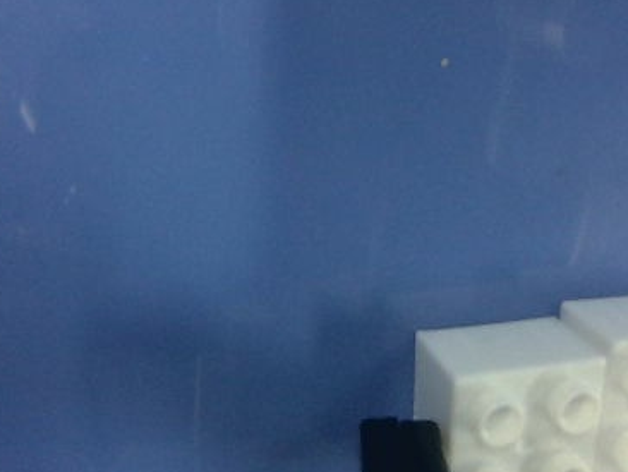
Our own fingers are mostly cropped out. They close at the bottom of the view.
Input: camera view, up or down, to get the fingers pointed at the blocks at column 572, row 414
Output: up
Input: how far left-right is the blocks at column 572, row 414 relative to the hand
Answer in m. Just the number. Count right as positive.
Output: 0.03
